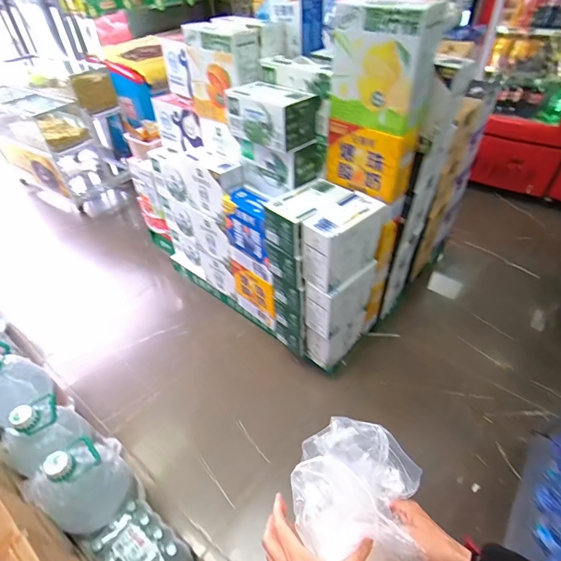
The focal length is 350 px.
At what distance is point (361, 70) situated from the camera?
0.943 m

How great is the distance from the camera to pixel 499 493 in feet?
4.025

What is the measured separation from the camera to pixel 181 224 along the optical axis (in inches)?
69.46

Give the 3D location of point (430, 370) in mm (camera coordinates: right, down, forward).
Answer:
(695, 420, 1624)

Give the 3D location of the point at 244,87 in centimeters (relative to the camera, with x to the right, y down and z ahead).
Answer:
(-11.6, -63.1, 114.3)

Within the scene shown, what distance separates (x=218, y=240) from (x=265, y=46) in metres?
0.751

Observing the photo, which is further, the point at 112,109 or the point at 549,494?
the point at 112,109

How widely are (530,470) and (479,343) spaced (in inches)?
32.44

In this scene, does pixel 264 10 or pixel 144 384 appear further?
pixel 144 384

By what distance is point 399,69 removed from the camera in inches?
33.81

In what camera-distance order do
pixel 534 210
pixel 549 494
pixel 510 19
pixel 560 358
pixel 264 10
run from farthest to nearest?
pixel 534 210 > pixel 510 19 > pixel 560 358 > pixel 264 10 > pixel 549 494

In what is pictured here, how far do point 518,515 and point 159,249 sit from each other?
2.169 m

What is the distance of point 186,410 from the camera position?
1.507 metres

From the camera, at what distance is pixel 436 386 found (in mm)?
1596

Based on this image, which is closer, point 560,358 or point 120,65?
point 560,358

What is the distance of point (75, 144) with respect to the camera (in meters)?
2.235

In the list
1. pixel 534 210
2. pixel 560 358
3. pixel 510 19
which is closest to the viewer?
pixel 560 358

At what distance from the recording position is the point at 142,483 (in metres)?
1.298

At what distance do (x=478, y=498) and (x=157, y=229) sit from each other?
195.6cm

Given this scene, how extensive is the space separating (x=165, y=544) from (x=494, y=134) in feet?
8.485

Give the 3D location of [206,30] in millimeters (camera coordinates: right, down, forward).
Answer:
(-234, -790, 1104)

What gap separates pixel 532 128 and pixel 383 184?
5.058 ft

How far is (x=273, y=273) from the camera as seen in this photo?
1344 millimetres
